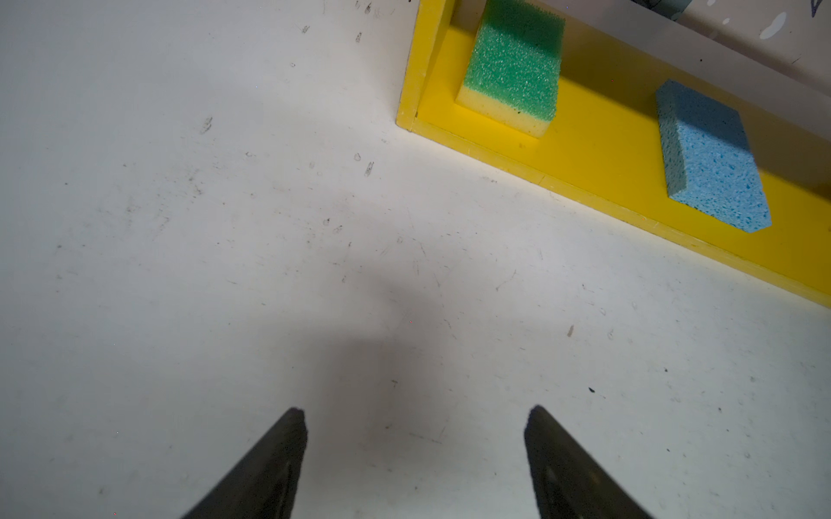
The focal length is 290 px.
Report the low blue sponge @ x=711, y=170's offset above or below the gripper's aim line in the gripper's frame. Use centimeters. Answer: Go 4.0 cm up.
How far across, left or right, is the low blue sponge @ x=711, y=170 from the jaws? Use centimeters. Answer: 23.1 cm to the right, more or less.
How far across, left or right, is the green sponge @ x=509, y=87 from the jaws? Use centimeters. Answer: 6.5 cm to the right, more or less.
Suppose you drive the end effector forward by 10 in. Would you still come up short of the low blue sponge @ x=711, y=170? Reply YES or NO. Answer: NO
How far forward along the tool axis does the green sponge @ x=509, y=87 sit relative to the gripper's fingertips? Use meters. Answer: 0.164 m.
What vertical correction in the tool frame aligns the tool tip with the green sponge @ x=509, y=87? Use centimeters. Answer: Shift 9.3 cm up.
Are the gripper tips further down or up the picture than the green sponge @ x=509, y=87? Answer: The gripper tips are further down in the picture.
